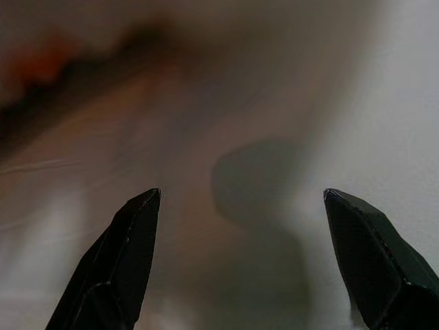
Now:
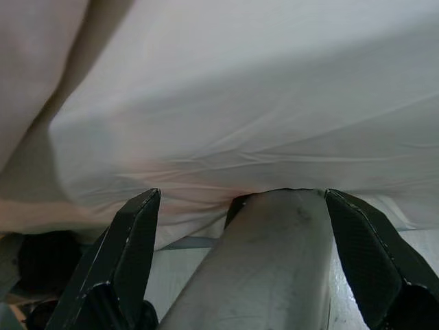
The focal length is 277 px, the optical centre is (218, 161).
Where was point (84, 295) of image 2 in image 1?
on the gripper
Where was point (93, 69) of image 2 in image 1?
hidden
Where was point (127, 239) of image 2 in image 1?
on the gripper
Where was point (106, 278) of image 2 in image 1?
on the gripper
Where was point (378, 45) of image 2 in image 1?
out of view
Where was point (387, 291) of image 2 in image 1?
on the gripper
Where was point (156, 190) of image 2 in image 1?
on the gripper
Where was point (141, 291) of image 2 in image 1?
on the gripper
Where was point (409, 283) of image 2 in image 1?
on the gripper
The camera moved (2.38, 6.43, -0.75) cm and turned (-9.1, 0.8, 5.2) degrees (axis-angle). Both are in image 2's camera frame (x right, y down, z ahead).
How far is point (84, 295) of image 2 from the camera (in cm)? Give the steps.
Match in image 1: it moves with the camera, so can't triangulate
Depth ≈ 6.2 cm
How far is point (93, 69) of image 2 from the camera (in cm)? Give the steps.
Match in image 1: hidden, so can't triangulate
Depth ≈ 14.6 cm
